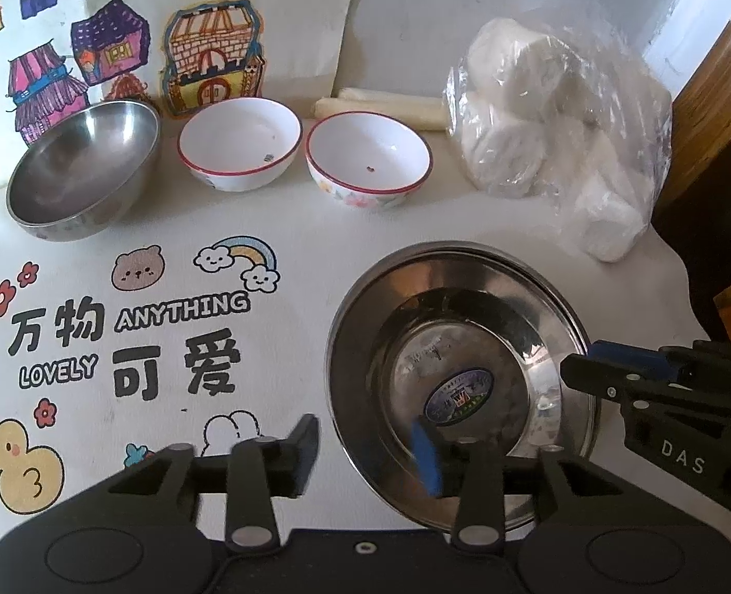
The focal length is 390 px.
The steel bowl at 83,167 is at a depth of 22.4cm.
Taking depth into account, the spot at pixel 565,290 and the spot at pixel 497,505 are 25.4cm apart.
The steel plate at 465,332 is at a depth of 23.2cm.
